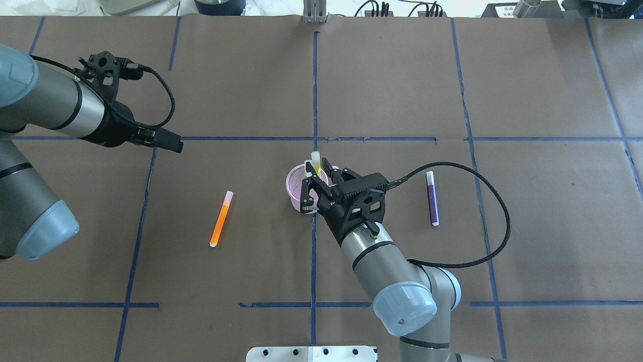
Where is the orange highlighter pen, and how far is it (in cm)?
(229, 194), 83.7 cm
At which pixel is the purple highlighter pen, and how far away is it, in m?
(433, 201), 0.834 m
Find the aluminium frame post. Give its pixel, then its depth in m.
(315, 11), 0.992 m
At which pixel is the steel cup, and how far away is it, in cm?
(524, 8), 107.5 cm
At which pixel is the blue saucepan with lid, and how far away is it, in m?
(207, 7), 1.102 m
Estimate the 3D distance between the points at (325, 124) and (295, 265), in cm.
36.1
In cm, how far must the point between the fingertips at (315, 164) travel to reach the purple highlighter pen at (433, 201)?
32.7
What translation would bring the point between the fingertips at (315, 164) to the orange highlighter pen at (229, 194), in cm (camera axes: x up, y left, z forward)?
-6.4, 20.8, 15.7
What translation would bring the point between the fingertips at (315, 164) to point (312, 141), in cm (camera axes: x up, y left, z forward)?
6.9, 1.2, 21.5
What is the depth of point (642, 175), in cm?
86.7
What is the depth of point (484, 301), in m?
0.761
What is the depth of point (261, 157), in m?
0.883
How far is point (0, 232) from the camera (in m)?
0.426
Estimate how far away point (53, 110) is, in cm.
43.5
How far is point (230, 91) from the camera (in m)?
0.942
